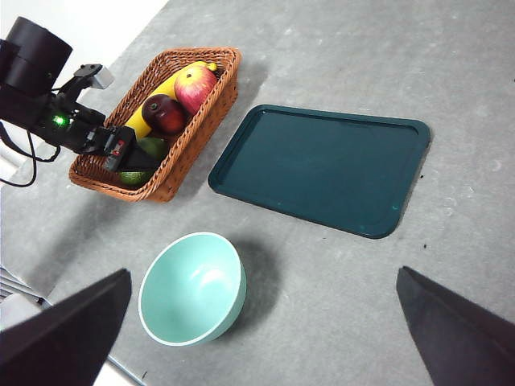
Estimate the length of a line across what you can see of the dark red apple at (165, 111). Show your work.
Real size ≈ 5.2 cm
Endpoints: (155, 129), (173, 100)
Apparent size = √((173 - 155)² + (129 - 100)²) = 34 px
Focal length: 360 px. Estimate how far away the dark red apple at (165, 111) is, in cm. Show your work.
Depth = focal length × real size / apparent size = 360 × 5.2 / 34 = 55.1 cm
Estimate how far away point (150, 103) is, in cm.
55.9
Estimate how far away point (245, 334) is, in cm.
38.5
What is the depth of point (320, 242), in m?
0.409
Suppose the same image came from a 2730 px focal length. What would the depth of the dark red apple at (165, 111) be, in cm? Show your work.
Depth = focal length × real size / apparent size = 2730 × 5.2 / 34 = 417.5 cm
